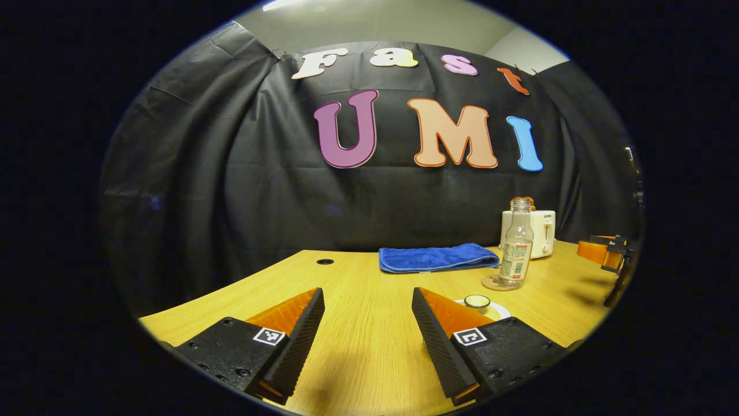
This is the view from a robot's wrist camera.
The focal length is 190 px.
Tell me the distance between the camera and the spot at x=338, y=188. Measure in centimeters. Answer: 68.6
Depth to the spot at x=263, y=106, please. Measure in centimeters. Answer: 61.8
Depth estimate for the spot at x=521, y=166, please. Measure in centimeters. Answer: 55.5
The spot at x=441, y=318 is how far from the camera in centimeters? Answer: 9.1
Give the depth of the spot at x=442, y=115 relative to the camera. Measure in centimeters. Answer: 58.9
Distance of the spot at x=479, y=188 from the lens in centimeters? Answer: 60.8
